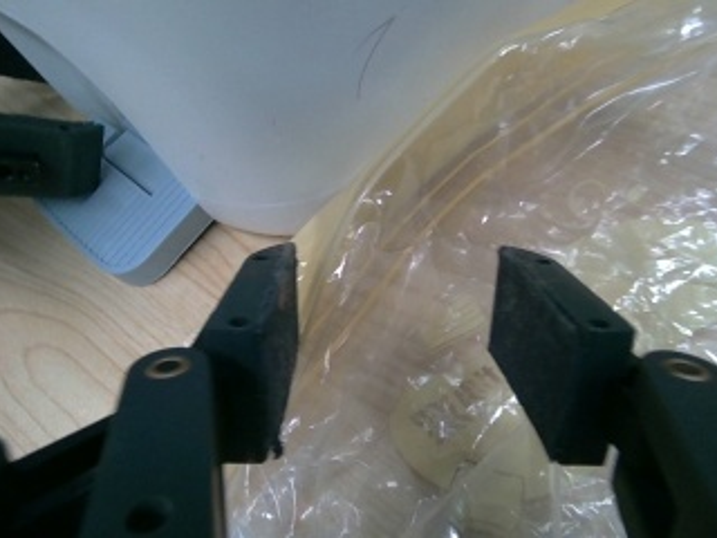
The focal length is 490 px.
The 3D distance between pixel 366,489 and the crumpled yellowish plastic bag near 601,202 comes to 9.9 centimeters.
A straight line from pixel 193,207 to pixel 101,471 would be 11.0 centimeters long.
The range from the camera to pixel 366,489 is 11.7 centimeters.
